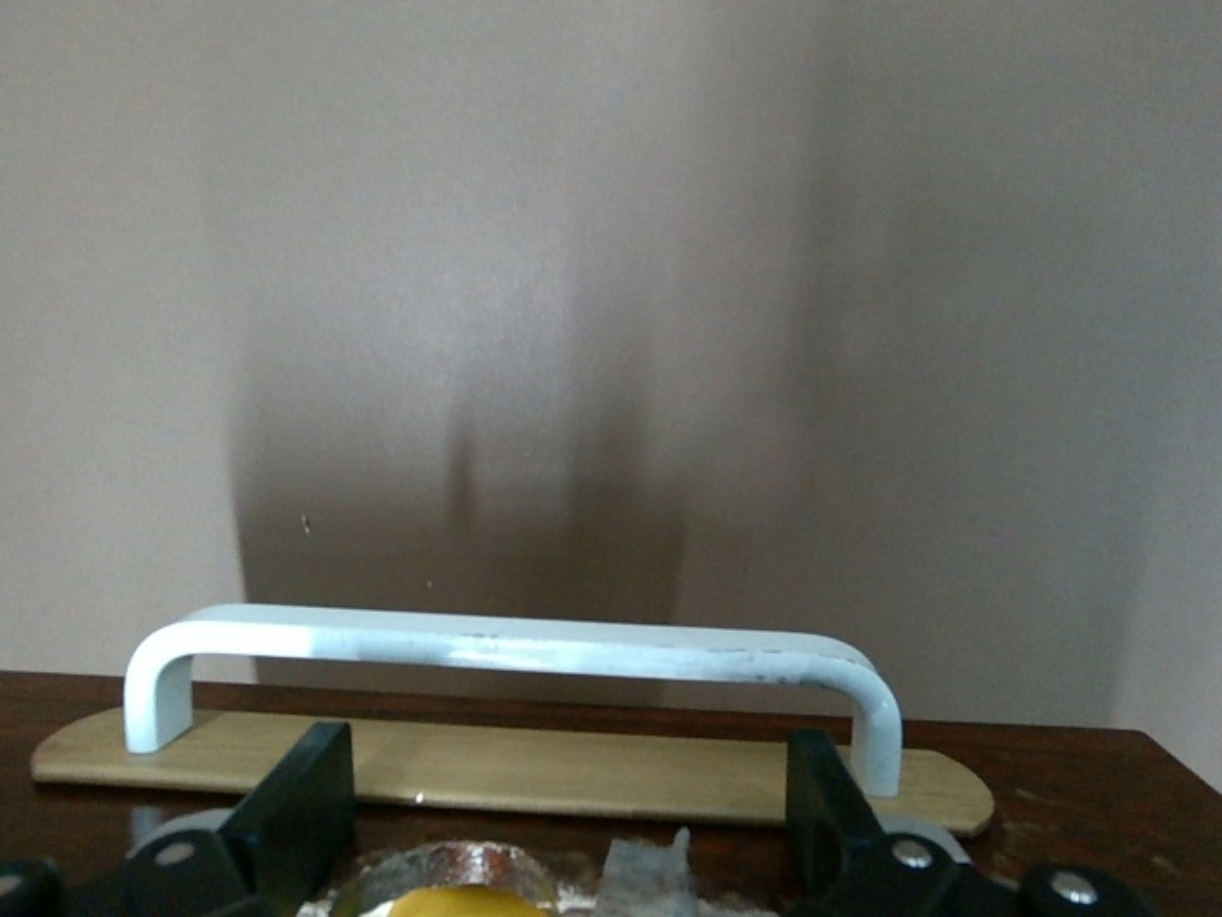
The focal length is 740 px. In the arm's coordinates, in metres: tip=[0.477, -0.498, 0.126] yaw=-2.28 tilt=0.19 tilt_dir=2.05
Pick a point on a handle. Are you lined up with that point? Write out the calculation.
Handle: at (499, 652)
Spot straight below the gripper: (615, 534)
Offset right in the image: about -0.015 m
Offset up in the image: about 0.022 m (as if seen from straight overhead; perspective puts the point's pixel below the landing spot)
Image right, in the arm's axes = (cos(yaw), sin(yaw)) = (cos(-2.28), sin(-2.28)) = (-0.651, -0.759)
Image up, in the arm's axes = (-sin(yaw), cos(yaw)) = (0.759, -0.651)
Move = offset right * image right + offset up * image up = -0.015 * (-0.651, -0.759) + 0.022 * (0.759, -0.651) = (0.026, -0.003) m
Target = tip + move = (0.477, -0.498) + (0.026, -0.003) = (0.503, -0.501) m
Length of the move = sqrt(0.026^2 + (-0.003)^2) = 0.026 m
Lined up (within 0.02 m)? 0.026 >= 0.02, so no
